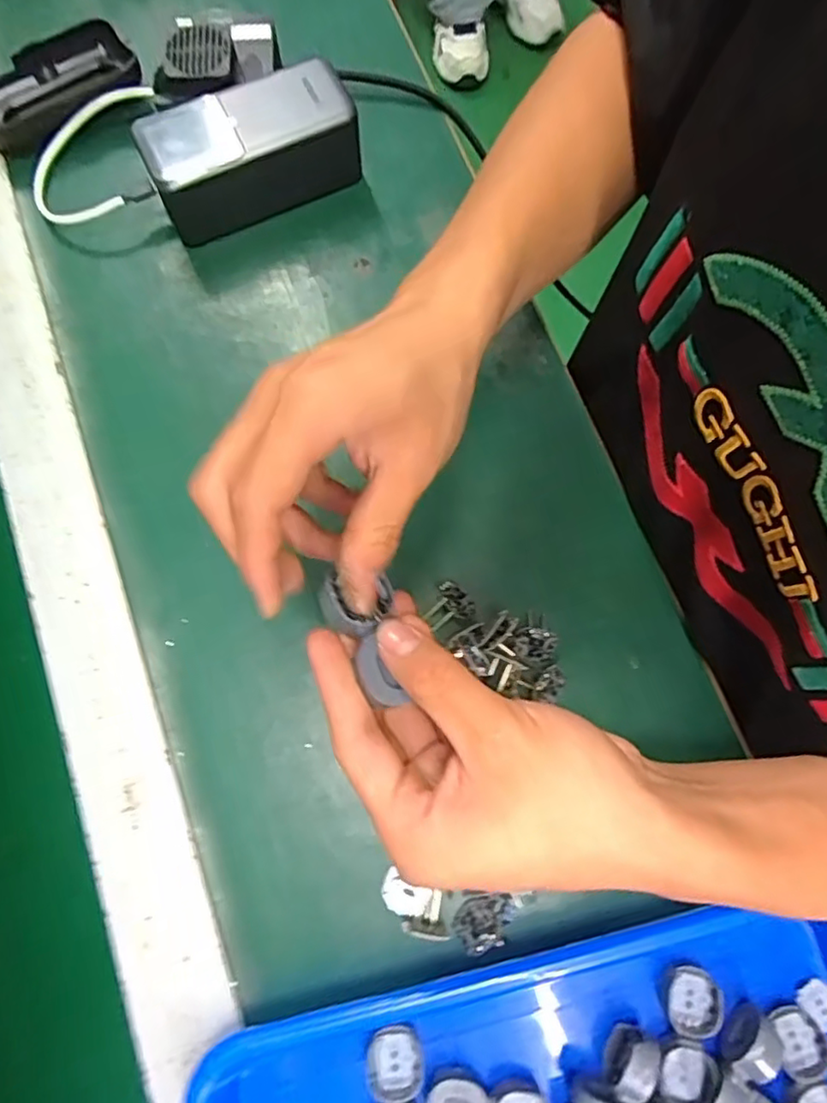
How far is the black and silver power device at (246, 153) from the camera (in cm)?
39.7
